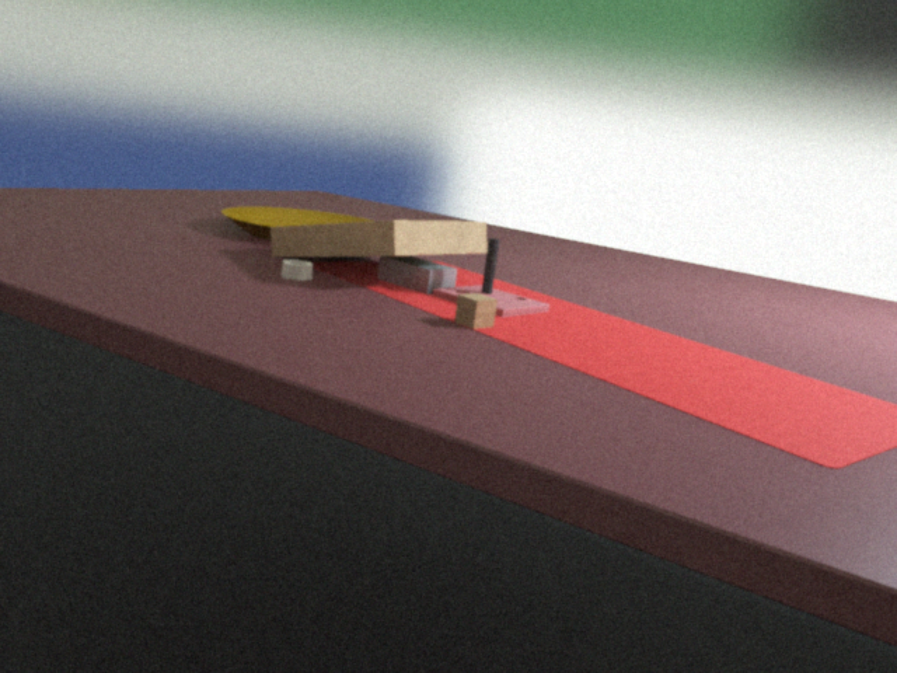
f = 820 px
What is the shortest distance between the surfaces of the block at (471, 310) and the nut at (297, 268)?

20.7cm

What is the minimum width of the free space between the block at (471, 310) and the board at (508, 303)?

4.3cm

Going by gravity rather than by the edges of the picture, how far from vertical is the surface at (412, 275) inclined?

0 degrees

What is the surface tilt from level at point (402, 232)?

79 degrees

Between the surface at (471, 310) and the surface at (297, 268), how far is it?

23.3cm

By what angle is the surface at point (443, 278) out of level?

90 degrees

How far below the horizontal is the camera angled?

14 degrees

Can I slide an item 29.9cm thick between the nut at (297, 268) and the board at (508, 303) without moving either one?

no

